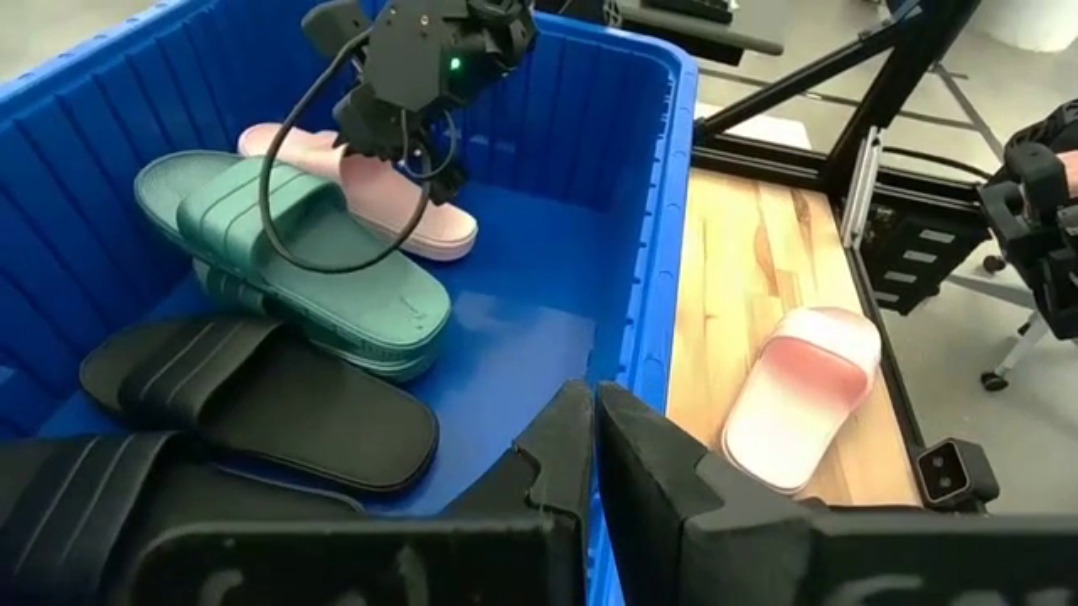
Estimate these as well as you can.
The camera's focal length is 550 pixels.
If you packed items into a bag while scanning the picture left to right, would the black slide @ (223, 377) go in after the pink slide @ (811, 379)?
no
In the camera image, which way should you move to go from the pink slide @ (811, 379) toward the black slide @ (223, 377), left or right?
left
